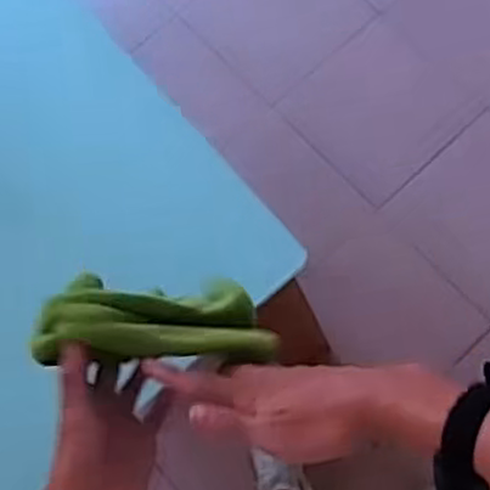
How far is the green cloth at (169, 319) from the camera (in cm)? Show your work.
Edges: (30, 342), (279, 338)
Actual size ≈ 18.7 cm
Apparent size = √((279 − 30)² + (342 − 338)²) = 249 px
Focal length ≈ 830 px
Distance from the camera = focal length × actual size / apparent size = 830 × 18.7 / 249 = 62.3 cm
